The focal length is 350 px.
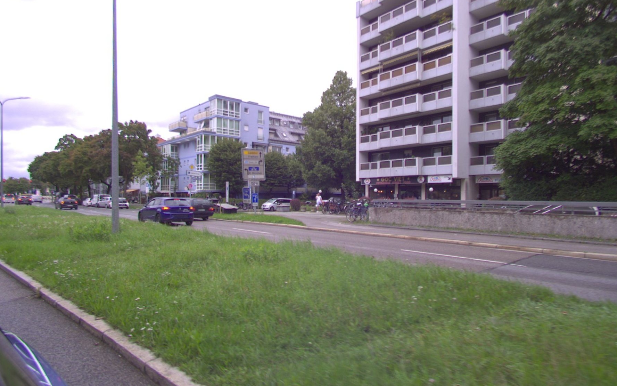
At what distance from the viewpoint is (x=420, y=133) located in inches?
1225

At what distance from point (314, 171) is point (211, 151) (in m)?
17.2

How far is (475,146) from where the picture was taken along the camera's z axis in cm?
3110

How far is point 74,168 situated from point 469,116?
58.2 metres

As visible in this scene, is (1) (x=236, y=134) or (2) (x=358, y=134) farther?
(1) (x=236, y=134)

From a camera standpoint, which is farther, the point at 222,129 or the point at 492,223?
the point at 222,129

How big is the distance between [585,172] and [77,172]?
215 ft

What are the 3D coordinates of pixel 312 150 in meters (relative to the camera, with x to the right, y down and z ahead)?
(0.49, -4.70, 39.59)

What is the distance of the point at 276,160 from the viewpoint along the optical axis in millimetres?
54633

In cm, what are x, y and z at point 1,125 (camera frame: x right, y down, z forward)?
(-2722, -586, 3085)

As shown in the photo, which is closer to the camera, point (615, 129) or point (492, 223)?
point (492, 223)

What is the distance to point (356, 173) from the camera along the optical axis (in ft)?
146

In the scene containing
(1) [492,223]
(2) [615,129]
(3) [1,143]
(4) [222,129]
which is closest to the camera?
(1) [492,223]

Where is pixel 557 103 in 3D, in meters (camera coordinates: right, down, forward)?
(11.52, -4.02, 15.94)

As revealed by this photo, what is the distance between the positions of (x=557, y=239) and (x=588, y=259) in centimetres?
260

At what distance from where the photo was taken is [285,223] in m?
19.2

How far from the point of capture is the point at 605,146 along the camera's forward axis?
2054 centimetres

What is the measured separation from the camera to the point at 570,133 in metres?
16.5

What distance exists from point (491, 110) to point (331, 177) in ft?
55.7

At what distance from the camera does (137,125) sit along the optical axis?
53.9 m

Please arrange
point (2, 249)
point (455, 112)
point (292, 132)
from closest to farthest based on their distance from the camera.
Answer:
point (2, 249), point (455, 112), point (292, 132)

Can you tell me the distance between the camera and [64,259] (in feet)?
23.9

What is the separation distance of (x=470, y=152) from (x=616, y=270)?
24.9 m
